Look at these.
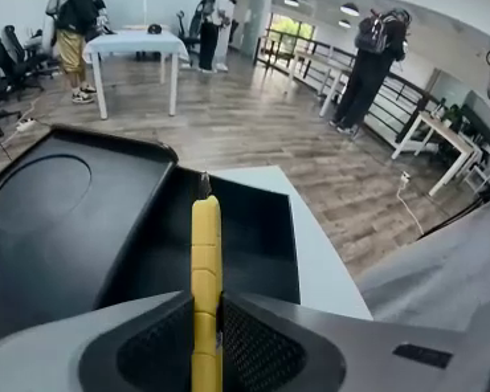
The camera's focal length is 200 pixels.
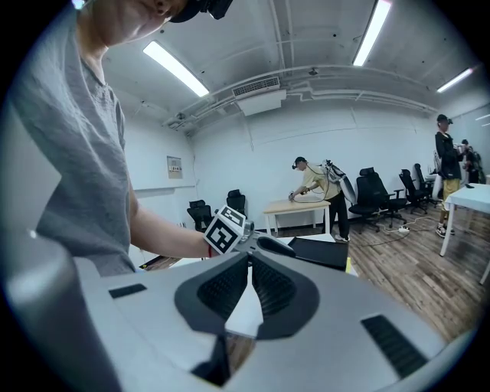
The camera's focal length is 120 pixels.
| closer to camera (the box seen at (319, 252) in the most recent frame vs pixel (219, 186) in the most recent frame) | the box seen at (319, 252) in the most recent frame |
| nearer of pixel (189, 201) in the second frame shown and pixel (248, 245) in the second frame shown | pixel (248, 245) in the second frame shown |
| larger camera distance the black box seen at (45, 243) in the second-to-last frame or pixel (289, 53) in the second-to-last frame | pixel (289, 53) in the second-to-last frame |
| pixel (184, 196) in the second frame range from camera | 2.7 m |
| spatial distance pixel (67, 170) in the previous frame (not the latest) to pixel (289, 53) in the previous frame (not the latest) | 6.0 m |
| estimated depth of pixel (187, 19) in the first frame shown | 3.6 m |
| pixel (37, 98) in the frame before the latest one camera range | 1.7 m |
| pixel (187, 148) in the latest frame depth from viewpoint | 2.9 m |
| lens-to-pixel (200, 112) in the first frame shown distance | 2.1 m |
